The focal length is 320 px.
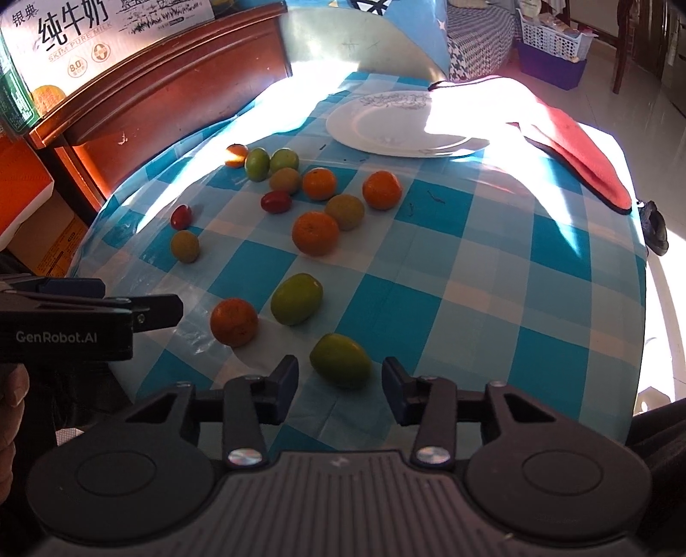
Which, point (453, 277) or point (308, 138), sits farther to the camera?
point (308, 138)

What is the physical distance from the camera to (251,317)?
0.650ft

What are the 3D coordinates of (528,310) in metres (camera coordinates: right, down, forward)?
(0.128, 0.015, 0.188)

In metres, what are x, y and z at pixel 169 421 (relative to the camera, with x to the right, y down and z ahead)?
(-0.041, 0.032, 0.064)

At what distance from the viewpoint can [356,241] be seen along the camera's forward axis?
24.2 cm

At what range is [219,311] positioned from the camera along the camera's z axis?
19.4 centimetres

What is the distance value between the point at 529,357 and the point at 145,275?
0.32 m

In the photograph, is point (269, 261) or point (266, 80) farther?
point (266, 80)

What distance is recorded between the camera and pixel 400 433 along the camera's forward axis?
15.9 cm

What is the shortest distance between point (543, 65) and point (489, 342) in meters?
1.88

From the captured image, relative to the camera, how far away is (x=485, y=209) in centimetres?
24.3

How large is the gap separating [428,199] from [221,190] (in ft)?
0.71

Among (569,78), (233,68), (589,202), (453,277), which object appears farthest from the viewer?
(569,78)

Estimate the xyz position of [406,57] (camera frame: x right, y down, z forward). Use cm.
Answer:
(11.7, -39.5, 43.4)

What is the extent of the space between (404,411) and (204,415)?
2.42 inches

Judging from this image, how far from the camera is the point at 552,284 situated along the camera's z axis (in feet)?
0.64

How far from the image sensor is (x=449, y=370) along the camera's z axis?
0.580 ft

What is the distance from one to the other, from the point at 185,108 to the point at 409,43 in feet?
1.24

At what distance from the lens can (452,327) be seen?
19.1 centimetres

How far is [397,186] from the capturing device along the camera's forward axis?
242 millimetres

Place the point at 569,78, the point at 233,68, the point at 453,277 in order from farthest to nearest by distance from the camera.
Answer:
1. the point at 569,78
2. the point at 233,68
3. the point at 453,277

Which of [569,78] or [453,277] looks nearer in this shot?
[453,277]

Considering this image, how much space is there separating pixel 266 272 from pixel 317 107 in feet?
1.03
